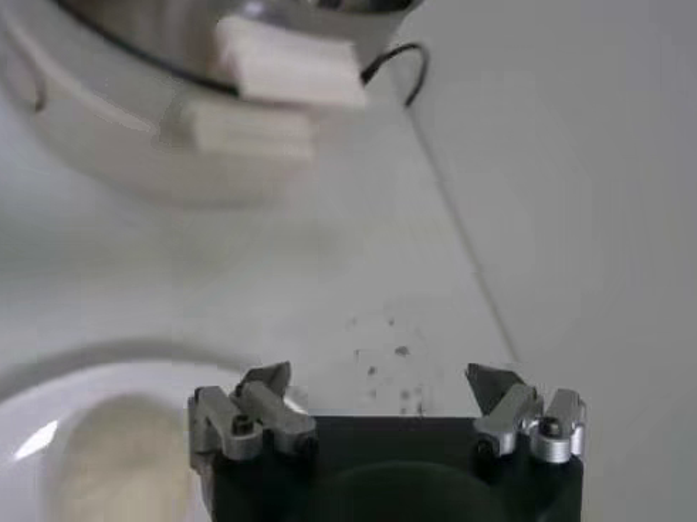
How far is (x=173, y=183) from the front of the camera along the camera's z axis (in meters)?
0.389

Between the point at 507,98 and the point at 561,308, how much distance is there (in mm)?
250

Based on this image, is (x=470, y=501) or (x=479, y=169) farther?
(x=479, y=169)

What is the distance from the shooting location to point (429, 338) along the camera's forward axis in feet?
1.458

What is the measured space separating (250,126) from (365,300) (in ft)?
0.591

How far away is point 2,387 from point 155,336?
0.300ft

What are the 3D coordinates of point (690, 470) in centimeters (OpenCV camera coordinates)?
(29.6, 18.1, 39.1)

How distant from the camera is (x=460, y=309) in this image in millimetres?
474

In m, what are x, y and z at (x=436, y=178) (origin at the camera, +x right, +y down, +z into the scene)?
(0.101, -0.095, 0.530)

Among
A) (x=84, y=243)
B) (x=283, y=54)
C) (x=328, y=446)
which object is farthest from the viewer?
(x=84, y=243)

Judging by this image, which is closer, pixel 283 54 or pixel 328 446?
pixel 328 446

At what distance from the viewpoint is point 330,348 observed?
396 millimetres

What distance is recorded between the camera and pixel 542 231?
51.3 cm

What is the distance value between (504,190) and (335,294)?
0.864ft

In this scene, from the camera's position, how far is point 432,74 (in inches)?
23.93

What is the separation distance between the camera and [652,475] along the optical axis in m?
0.420

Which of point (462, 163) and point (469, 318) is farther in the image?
point (462, 163)

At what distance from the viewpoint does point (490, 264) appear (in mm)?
517

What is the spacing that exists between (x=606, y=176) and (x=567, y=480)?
38.9 centimetres

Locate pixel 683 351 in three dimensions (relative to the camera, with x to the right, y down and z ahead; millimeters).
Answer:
(290, 78, 393)

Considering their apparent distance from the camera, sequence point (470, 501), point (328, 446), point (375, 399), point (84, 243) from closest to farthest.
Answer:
point (470, 501), point (328, 446), point (84, 243), point (375, 399)

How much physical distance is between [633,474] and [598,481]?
0.138 ft

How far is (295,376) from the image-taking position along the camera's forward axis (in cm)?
37.4
